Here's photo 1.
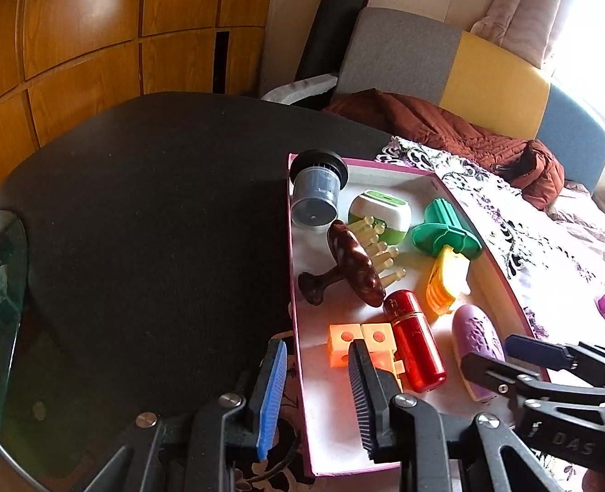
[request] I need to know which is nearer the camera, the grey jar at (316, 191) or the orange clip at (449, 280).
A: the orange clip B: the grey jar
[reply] A
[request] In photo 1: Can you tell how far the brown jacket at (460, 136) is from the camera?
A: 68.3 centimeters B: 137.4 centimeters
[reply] A
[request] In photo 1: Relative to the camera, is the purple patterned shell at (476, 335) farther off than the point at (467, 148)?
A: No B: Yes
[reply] A
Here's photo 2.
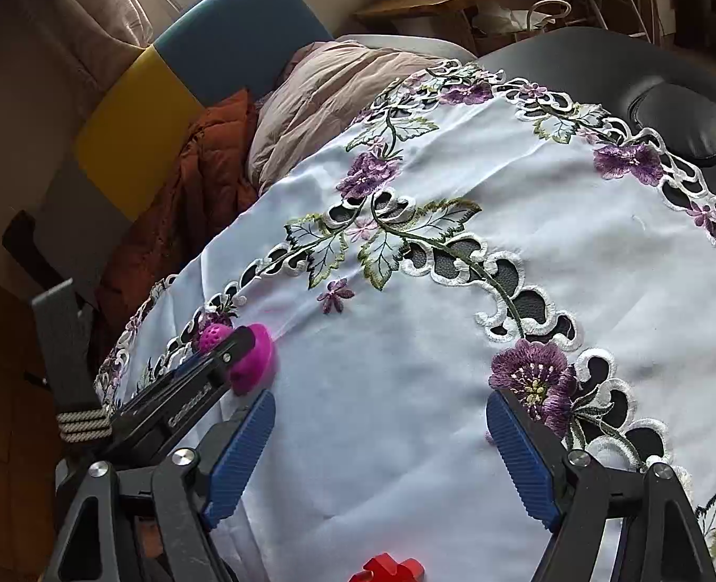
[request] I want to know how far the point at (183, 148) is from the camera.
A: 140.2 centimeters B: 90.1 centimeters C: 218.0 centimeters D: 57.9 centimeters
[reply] D
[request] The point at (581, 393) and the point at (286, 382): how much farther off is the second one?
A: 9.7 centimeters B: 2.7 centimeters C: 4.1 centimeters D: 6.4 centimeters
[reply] A
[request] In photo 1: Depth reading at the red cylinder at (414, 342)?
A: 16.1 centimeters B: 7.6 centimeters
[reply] A
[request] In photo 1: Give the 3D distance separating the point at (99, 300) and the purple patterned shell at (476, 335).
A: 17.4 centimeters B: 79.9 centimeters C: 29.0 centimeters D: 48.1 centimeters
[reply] C
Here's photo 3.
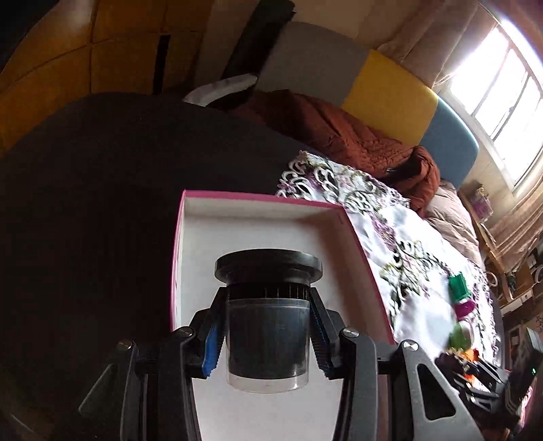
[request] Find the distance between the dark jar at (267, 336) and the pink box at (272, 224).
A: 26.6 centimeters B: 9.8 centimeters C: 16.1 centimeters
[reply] C
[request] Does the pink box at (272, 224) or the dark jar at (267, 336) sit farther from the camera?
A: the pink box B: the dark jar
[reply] A
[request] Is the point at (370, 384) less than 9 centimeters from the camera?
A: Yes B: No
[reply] A
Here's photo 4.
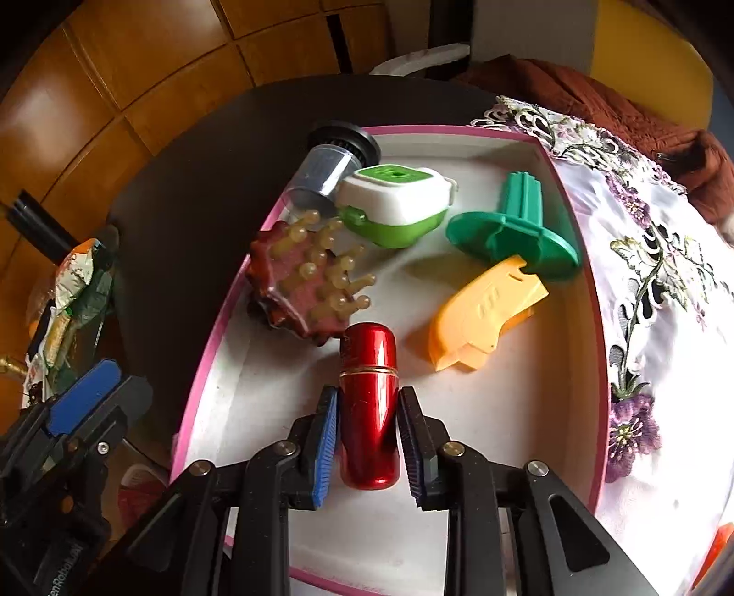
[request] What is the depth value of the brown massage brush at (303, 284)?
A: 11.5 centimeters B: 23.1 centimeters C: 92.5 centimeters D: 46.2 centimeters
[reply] A
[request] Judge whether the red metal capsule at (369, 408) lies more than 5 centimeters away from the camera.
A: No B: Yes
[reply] B
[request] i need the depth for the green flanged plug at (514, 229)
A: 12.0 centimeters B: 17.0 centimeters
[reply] A
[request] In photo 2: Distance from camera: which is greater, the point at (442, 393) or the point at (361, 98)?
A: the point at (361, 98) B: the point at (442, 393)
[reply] A
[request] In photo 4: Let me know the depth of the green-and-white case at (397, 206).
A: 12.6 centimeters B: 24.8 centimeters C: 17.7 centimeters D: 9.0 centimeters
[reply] A
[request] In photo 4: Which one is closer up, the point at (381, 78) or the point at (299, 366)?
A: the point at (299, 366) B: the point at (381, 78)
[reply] A
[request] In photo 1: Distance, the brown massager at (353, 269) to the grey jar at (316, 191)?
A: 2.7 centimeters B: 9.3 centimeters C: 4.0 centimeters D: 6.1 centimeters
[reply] B
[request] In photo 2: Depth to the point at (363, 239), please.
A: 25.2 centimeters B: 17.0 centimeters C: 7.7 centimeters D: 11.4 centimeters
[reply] A
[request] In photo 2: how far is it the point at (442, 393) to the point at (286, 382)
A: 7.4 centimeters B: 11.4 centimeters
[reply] B
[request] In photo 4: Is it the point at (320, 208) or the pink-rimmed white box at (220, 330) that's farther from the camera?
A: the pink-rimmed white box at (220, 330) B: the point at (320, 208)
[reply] B
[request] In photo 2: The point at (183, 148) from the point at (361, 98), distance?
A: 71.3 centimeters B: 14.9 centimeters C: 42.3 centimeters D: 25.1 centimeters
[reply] C
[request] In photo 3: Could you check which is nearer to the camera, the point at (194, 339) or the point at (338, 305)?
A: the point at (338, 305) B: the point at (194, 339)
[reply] B
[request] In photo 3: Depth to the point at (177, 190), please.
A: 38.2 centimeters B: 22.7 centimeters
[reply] B
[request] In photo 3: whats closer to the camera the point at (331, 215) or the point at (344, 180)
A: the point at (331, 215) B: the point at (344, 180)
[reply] A
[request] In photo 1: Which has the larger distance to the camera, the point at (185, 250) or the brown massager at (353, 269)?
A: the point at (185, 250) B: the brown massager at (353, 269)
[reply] A
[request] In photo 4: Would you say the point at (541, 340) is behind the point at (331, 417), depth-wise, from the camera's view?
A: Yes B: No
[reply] A
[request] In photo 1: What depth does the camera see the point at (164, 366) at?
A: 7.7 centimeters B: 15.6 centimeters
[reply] B
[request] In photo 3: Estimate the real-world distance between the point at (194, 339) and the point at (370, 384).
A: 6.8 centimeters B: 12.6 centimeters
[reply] A
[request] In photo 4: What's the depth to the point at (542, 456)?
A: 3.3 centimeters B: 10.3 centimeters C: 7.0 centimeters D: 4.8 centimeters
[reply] B
